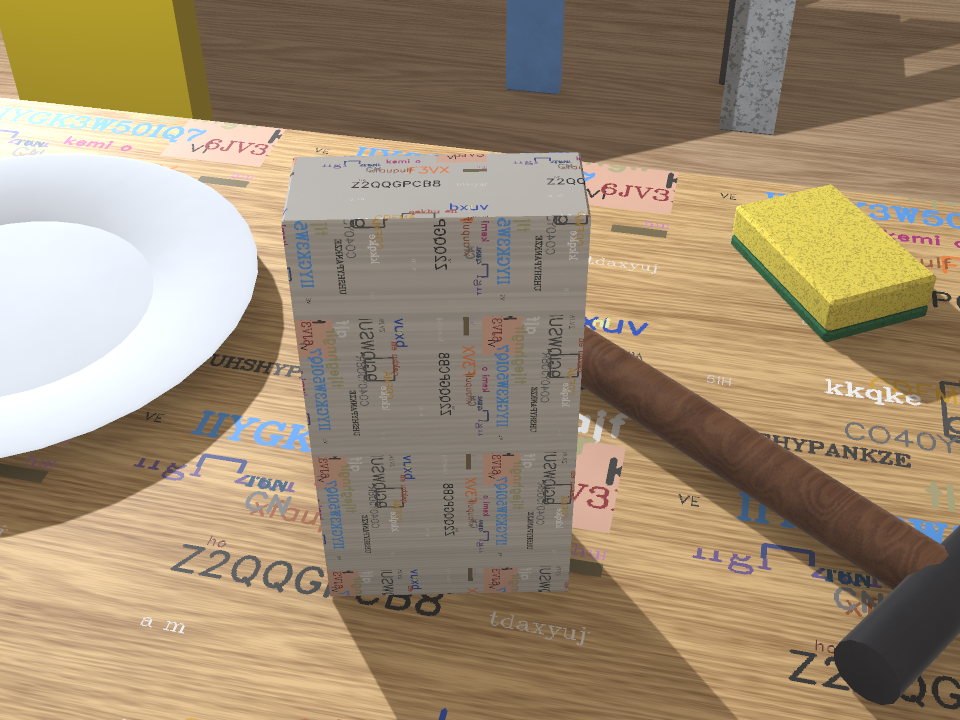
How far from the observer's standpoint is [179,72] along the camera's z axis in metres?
2.015

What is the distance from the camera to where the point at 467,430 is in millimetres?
419

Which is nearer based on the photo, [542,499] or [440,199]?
[440,199]

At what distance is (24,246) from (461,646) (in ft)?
1.143

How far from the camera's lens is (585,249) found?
372 mm

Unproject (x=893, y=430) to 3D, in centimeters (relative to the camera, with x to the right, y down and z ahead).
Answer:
(18.4, 3.1, 54.5)

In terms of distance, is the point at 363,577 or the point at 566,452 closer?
the point at 566,452

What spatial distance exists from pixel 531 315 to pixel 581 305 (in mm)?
16

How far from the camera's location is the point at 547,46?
2.604 m

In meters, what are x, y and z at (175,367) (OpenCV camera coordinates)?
(-0.139, 0.003, 0.560)

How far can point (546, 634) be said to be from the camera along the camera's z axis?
46.1cm

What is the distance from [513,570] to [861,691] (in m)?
0.132

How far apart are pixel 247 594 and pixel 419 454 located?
0.340ft

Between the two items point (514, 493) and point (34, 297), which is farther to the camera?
point (34, 297)

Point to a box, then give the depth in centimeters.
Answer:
(441, 365), 40.1 centimeters

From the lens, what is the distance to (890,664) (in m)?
0.420

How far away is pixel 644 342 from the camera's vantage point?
0.594 m

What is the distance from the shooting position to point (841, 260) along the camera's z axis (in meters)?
0.602
